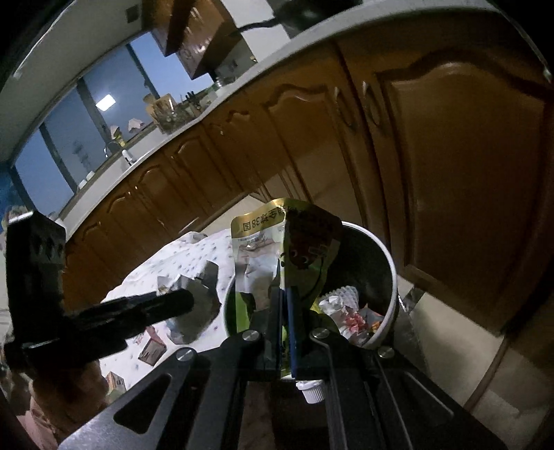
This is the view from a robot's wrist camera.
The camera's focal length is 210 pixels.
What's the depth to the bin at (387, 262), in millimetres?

198 millimetres.

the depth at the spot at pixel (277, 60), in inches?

15.0 inches.

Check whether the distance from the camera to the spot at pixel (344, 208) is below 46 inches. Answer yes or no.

Yes.

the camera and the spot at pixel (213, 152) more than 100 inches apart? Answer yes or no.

No.

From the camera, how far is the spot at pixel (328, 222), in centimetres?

14.7 centimetres.

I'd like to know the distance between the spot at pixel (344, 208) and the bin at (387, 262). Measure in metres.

0.517 metres.

